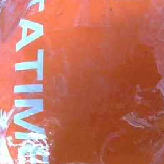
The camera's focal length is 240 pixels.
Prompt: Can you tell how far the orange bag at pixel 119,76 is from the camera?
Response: 3.5 in

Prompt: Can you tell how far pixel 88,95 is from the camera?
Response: 3.7 in

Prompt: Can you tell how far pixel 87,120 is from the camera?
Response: 3.7 in

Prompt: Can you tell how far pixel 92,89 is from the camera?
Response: 3.7 in

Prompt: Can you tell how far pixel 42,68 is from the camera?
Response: 4.0 in

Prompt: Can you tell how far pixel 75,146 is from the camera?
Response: 3.8 in

